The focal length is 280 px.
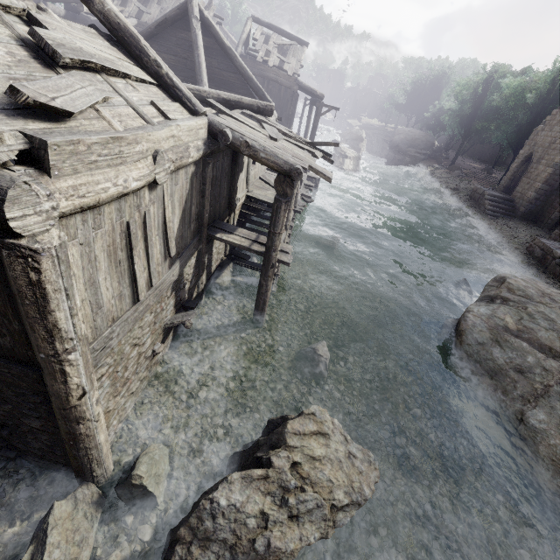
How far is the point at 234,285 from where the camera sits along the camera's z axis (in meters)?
10.8

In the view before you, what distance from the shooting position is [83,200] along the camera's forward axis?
3379mm

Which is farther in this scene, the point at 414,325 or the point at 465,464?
the point at 414,325

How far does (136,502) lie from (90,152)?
580cm

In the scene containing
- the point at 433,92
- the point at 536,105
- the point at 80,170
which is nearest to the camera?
the point at 80,170

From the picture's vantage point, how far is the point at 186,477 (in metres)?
5.66

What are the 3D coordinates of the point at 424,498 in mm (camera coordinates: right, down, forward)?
(3378, 5092, 6531)

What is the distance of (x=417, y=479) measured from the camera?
22.4 ft

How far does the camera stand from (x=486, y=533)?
6223 millimetres

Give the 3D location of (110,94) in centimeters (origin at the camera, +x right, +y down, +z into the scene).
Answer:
(-262, -288, 433)

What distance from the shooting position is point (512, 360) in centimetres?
873

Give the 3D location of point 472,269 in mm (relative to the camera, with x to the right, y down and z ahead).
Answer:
(11789, -668, 17109)

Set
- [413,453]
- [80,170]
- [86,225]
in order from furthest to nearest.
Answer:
[413,453] → [86,225] → [80,170]

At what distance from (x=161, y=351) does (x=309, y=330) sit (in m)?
5.00

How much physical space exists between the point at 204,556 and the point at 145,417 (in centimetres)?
307

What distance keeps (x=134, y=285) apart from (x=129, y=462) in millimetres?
3548

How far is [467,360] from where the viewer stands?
9.62 metres

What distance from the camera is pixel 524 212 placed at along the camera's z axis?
24266 millimetres

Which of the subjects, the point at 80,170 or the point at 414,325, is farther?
the point at 414,325

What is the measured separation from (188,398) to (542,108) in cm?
4083

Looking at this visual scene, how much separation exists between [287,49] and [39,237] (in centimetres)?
2636

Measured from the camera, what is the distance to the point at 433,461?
7.15 m

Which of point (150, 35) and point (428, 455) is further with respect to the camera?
point (150, 35)
